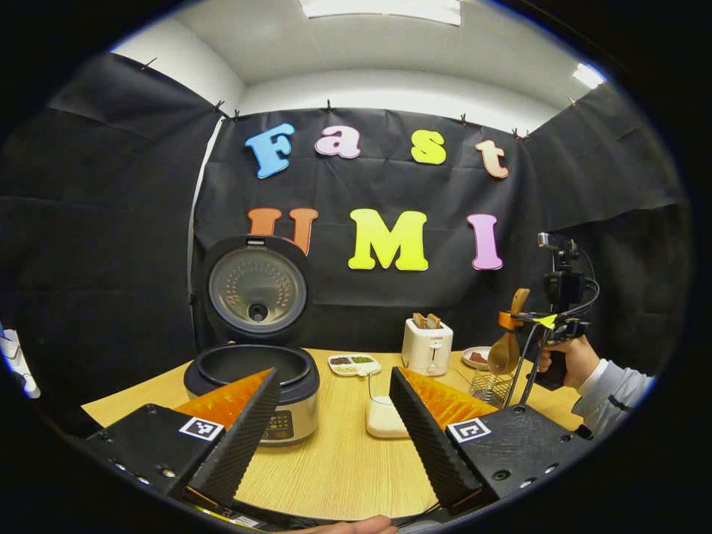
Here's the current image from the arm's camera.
Input: Say which is nearer to the lens: pixel (238, 153) or pixel (336, 405).
Output: Pixel (336, 405).
